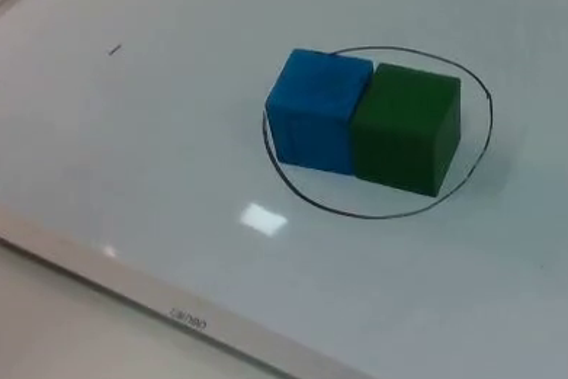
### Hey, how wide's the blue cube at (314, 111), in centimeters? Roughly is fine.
about 5cm

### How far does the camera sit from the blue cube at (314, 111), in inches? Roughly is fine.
about 19in

